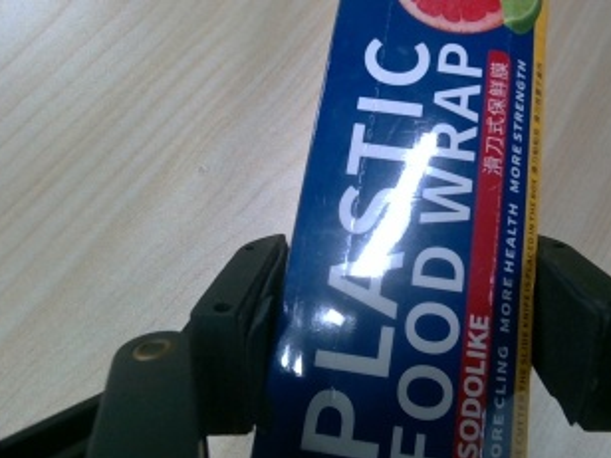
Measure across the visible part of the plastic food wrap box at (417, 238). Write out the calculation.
True span ≈ 4.6 cm
Edges: (295, 232), (534, 245)
Span in pixels = √((534 - 295)² + (245 - 232)²) = 239 px
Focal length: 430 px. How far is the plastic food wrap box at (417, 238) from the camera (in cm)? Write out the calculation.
Depth = focal length × true span / span in pixels = 430 × 4.6 / 239 = 8.3 cm
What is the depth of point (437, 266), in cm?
8.0
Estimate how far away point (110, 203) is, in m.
0.133
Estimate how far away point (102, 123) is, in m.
0.138
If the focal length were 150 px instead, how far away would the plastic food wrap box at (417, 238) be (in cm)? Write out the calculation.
Depth = focal length × true span / span in pixels = 150 × 4.6 / 239 = 2.9 cm
